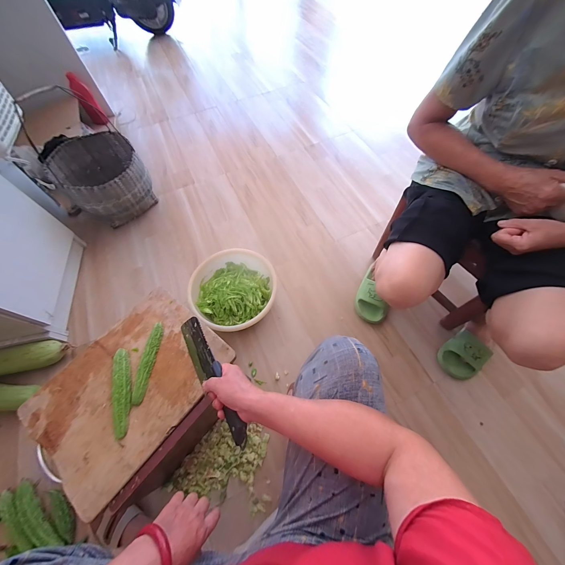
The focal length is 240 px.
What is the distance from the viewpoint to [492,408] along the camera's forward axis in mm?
704

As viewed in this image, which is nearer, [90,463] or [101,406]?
[90,463]

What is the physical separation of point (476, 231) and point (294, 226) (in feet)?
2.051

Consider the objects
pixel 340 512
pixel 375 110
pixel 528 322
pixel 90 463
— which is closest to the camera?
pixel 340 512

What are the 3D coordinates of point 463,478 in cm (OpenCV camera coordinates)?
(46.3, 50.2, 61.7)

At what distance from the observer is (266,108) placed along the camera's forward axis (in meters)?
1.368

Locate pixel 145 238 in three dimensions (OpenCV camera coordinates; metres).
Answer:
(-0.567, -0.180, 0.997)

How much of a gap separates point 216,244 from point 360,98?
138.4cm

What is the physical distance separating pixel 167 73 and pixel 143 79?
158mm

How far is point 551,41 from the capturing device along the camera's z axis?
0.360 meters

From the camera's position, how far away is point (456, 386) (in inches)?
28.91

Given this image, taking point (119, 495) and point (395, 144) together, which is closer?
point (119, 495)

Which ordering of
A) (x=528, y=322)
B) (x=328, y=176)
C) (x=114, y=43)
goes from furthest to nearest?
(x=114, y=43)
(x=328, y=176)
(x=528, y=322)

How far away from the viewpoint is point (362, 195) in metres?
1.096

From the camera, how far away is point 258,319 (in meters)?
0.757

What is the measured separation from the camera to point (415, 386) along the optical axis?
2.419ft

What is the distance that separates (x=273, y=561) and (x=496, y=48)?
0.836 m

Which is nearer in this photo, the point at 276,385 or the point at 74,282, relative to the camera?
the point at 276,385

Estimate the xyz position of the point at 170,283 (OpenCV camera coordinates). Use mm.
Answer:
(-429, 4, 922)

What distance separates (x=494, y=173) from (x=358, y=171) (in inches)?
28.86

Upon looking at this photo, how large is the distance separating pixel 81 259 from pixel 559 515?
1.637 meters

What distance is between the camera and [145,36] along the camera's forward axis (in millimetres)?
1695

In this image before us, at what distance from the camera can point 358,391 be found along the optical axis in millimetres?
377
